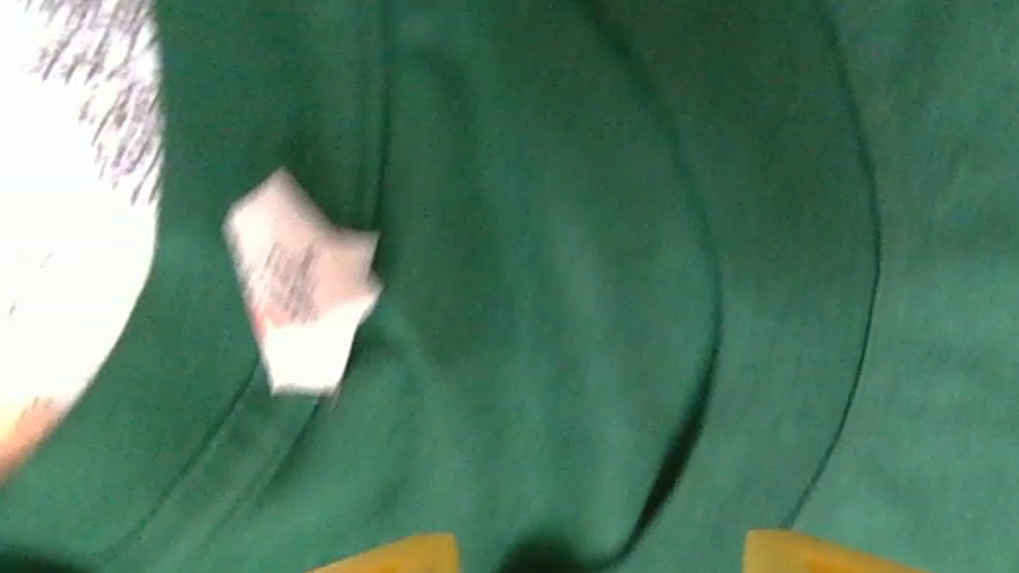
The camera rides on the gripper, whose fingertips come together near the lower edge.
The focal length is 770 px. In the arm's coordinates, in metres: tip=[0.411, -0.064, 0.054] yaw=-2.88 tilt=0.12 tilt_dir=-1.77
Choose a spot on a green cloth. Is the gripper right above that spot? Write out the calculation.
Green cloth: pixel (770, 146)
Spot straight below the gripper: (587, 415)
Error right in the image ≈ 0.028 m
Error up in the image ≈ 0.045 m
Image right, in the arm's axes = (cos(yaw), sin(yaw)) = (cos(-2.88), sin(-2.88)) = (-0.966, -0.259)
Image up, in the arm's axes = (-sin(yaw), cos(yaw)) = (0.259, -0.966)
Move = error right × image right + error up × image up = 0.028 × (-0.966, -0.259) + 0.045 × (0.259, -0.966) = (-0.015, -0.051) m
New position = tip + move = (0.411, -0.064) + (-0.015, -0.051) = (0.396, -0.115) m
Length of the move = √((-0.015)² + (-0.051)²) = 0.053 m
Lined up (within 0.02 m)? 0.053 ≥ 0.02, so no
